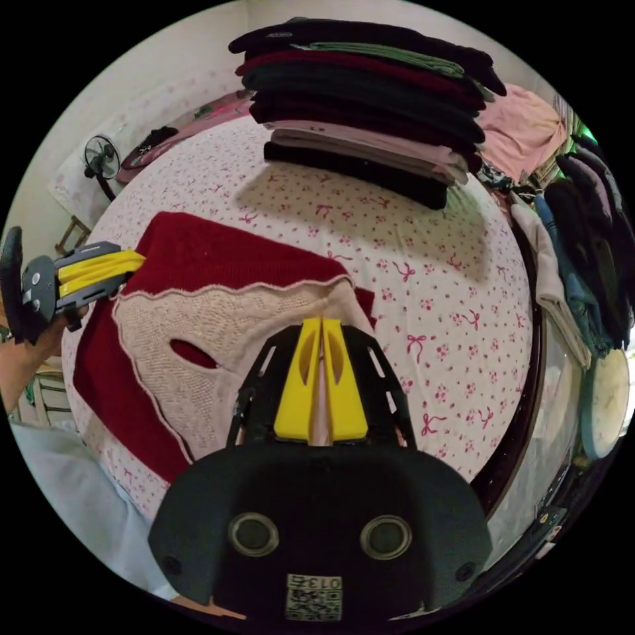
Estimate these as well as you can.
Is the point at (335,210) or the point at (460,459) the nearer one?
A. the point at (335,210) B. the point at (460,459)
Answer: B. the point at (460,459)
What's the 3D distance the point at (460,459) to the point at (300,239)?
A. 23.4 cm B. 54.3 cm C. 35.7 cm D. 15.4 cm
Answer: C. 35.7 cm
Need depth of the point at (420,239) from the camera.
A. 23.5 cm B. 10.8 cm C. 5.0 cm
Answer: A. 23.5 cm
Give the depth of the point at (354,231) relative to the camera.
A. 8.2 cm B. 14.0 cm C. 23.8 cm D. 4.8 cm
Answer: C. 23.8 cm
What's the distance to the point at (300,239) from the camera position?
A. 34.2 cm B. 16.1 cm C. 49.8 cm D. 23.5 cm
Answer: D. 23.5 cm
